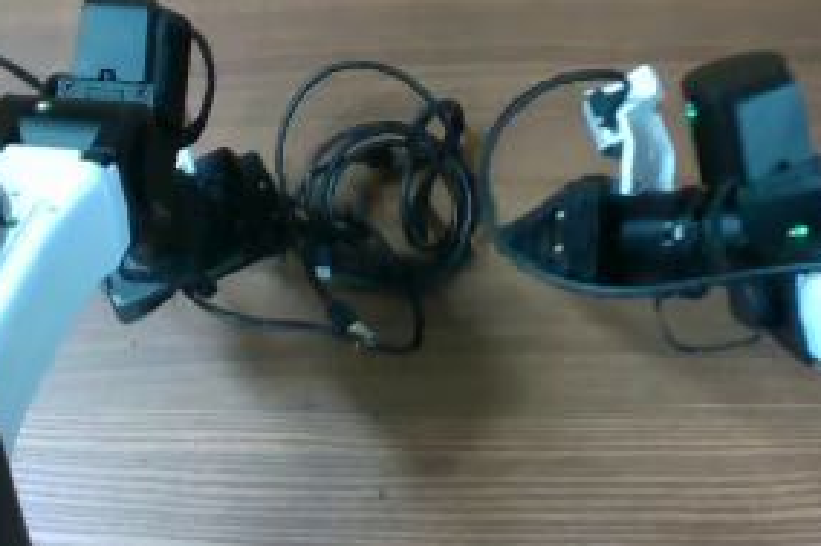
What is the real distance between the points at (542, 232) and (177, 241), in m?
0.240
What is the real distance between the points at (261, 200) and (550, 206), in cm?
17.8
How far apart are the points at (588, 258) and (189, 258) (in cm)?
23.1
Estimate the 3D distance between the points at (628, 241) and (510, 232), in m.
0.099
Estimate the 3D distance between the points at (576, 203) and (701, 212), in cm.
7.9
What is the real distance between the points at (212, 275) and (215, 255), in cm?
1.5
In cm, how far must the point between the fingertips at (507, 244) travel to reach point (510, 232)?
1.5
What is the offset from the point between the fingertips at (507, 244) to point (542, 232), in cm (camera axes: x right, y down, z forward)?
2.2, -0.7, -0.8
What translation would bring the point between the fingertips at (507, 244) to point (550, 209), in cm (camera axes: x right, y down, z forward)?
2.6, -1.9, -4.2
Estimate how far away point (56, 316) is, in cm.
55.5
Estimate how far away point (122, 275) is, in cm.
79.1
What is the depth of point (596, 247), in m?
0.761
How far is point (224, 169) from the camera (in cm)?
79.2
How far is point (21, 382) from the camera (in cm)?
51.9
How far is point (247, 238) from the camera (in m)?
0.784
